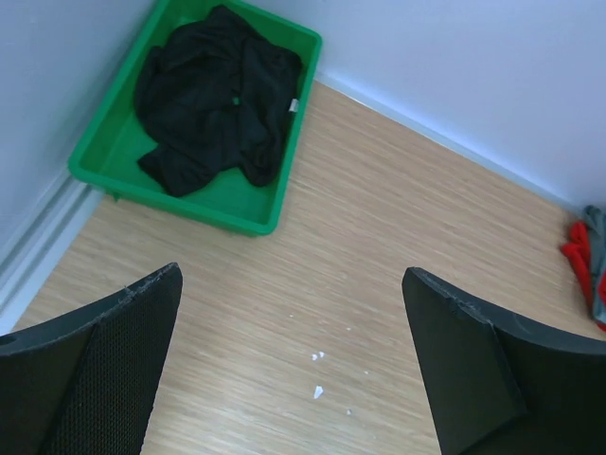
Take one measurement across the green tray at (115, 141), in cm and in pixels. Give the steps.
True size ≈ 24.1 cm
Edges: (114, 81), (298, 133)
Size in the image = √((298 − 114)² + (133 − 81)²) = 191 px
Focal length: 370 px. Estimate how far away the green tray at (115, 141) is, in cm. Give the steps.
Depth = focal length × true size ÷ size in the image = 370 × 24.1 ÷ 191 = 46.7 cm
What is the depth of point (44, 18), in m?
0.354
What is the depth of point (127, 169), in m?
0.489
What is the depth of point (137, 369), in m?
0.109
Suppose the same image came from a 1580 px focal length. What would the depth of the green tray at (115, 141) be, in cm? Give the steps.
Depth = focal length × true size ÷ size in the image = 1580 × 24.1 ÷ 191 = 199.4 cm
